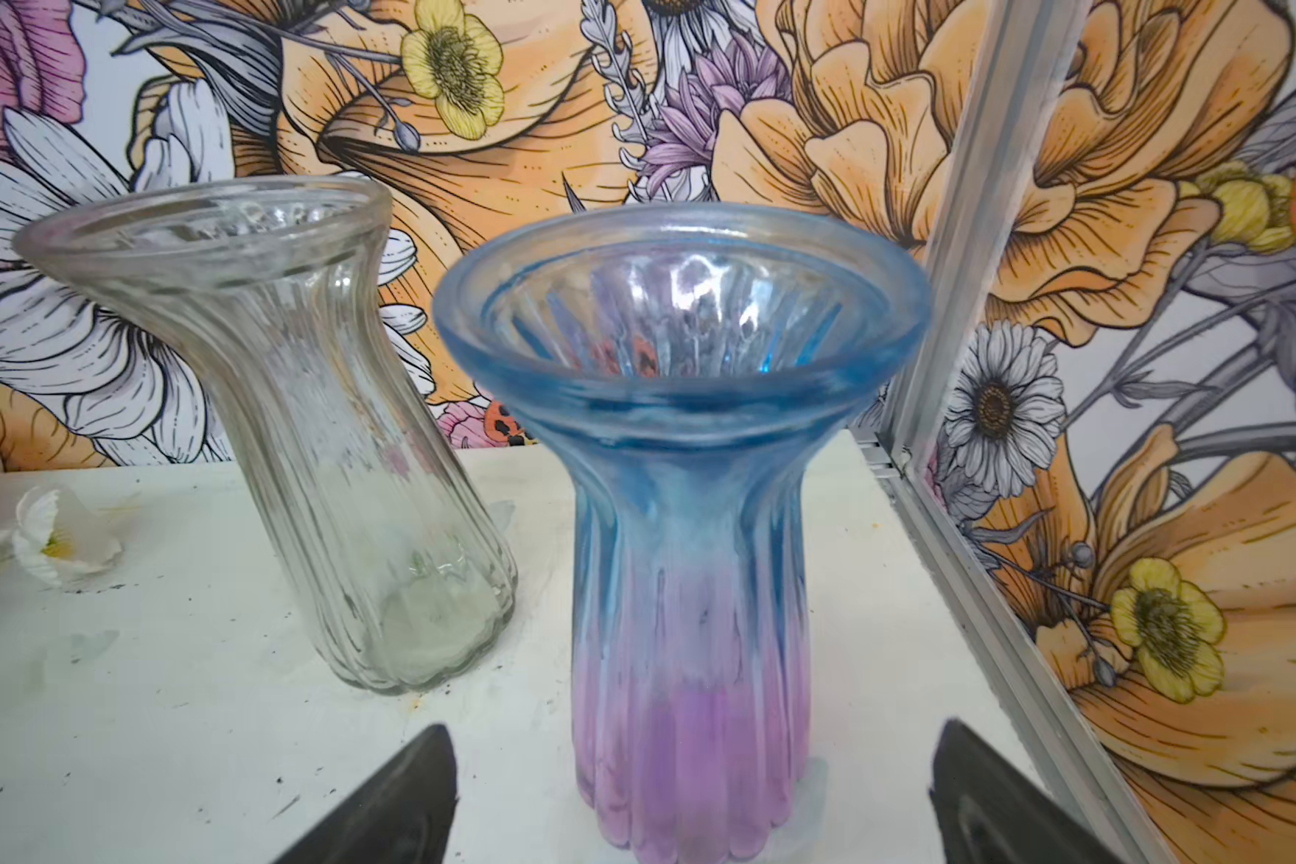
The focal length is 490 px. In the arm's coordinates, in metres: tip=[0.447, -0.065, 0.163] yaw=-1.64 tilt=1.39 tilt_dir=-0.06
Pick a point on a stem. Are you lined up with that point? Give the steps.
Stem: at (1275, 437)
Spot straight below the gripper: below the picture
Gap right in the picture ~ 0.241 m
Gap up in the picture ~ 0.124 m
Picture right, in the arm's axes = (cos(yaw), sin(yaw)) = (cos(-1.64), sin(-1.64)) = (-0.069, -0.998)
Picture up, in the arm's axes = (-sin(yaw), cos(yaw)) = (0.998, -0.069)
Move = gap right * picture right + gap up * picture up = 0.241 * (-0.069, -0.998) + 0.124 * (0.998, -0.069) = (0.107, -0.249) m
New position = tip + move = (0.447, -0.065) + (0.107, -0.249) = (0.554, -0.314) m
Length of the move = sqrt(0.107**2 + (-0.249)**2) = 0.271 m
Lined up (within 0.02 m)? 0.271 >= 0.02, so no
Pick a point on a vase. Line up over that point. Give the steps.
Vase: at (238, 268)
Spot straight below the gripper: below the picture
Gap right in the picture ~ -0.133 m
Gap up in the picture ~ 0.106 m
Picture right, in the arm's axes = (cos(yaw), sin(yaw)) = (cos(-1.64), sin(-1.64)) = (-0.069, -0.998)
Picture up, in the arm's axes = (-sin(yaw), cos(yaw)) = (0.998, -0.069)
Move = gap right * picture right + gap up * picture up = -0.133 * (-0.069, -0.998) + 0.106 * (0.998, -0.069) = (0.115, 0.125) m
New position = tip + move = (0.447, -0.065) + (0.115, 0.125) = (0.562, 0.060) m
Length of the move = sqrt(0.115**2 + 0.125**2) = 0.170 m
Already lined up (within 0.02 m)? 0.170 >= 0.02, so no
